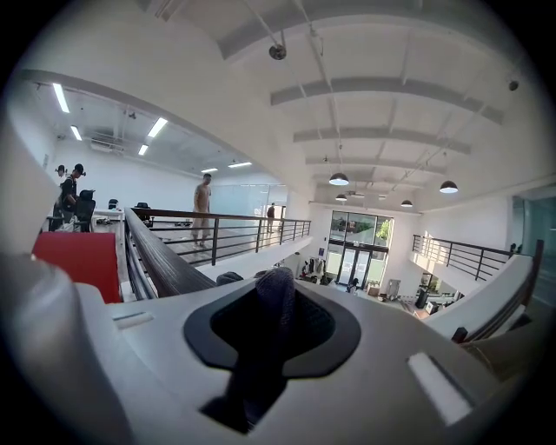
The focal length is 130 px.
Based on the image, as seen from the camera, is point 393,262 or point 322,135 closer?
point 322,135

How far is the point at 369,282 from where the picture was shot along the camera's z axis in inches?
235.59

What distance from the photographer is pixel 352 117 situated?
2.502 metres

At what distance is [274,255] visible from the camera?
3595 millimetres

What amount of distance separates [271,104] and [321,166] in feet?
11.135

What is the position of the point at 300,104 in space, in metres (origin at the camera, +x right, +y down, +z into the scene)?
(0.564, -2.635, 2.487)

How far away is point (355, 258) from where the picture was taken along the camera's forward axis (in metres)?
6.477

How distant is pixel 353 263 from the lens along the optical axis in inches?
256.60

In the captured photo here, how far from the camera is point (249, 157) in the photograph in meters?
2.419

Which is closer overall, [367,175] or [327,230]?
[367,175]

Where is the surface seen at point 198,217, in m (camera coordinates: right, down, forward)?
(-1.106, -0.001, 1.727)

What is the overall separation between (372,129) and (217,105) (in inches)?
143.91

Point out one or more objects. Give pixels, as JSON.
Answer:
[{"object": "cloth", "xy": [266, 348]}, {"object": "handrail", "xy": [162, 257]}]

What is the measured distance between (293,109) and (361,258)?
746.0 centimetres

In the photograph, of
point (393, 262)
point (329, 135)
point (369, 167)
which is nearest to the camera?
point (329, 135)

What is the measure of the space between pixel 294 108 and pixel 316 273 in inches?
297.17

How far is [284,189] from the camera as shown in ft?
17.235

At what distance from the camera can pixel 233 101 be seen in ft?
5.632
